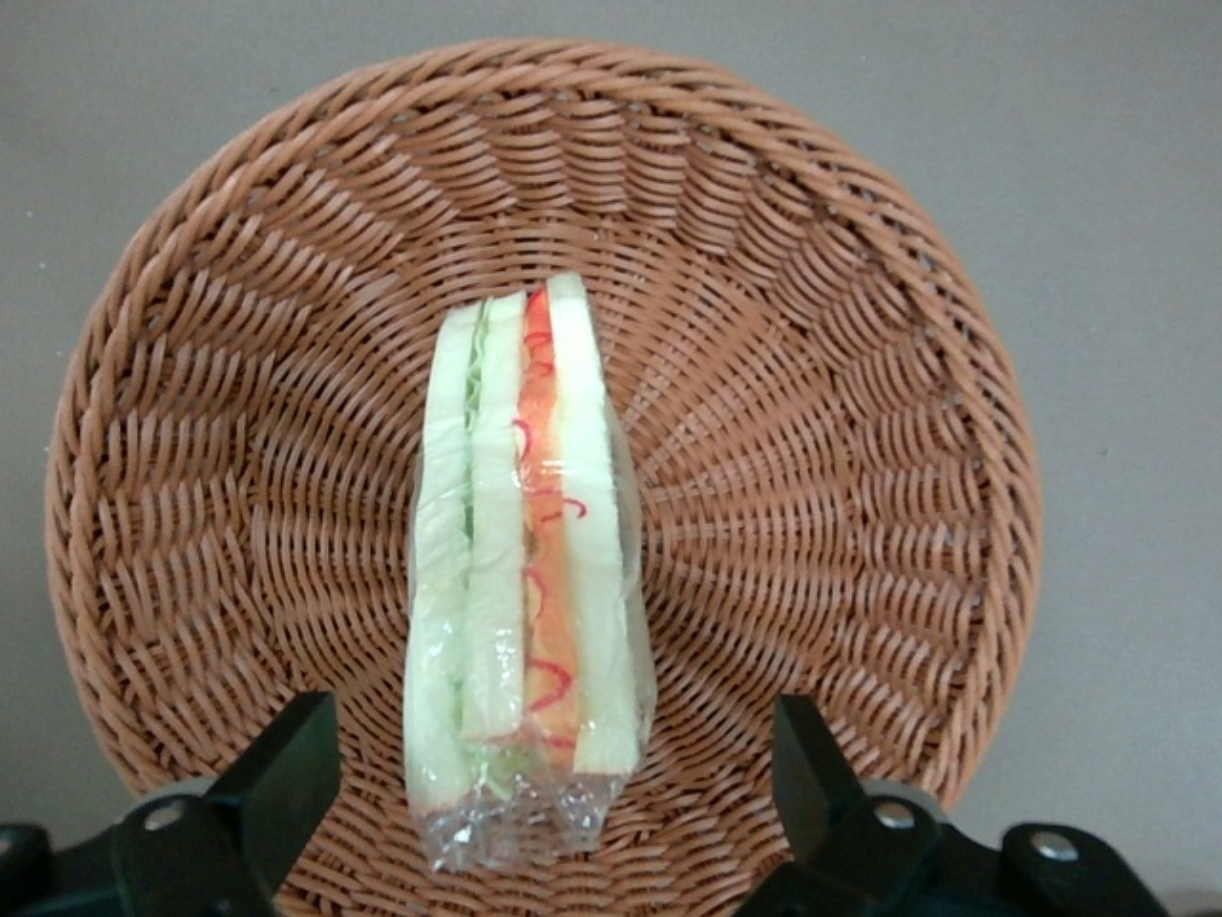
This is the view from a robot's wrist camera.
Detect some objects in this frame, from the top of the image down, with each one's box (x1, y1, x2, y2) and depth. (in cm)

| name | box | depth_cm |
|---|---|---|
| brown wicker basket | [48, 42, 1041, 915] | 25.3 |
| wrapped sandwich | [403, 273, 655, 869] | 15.1 |

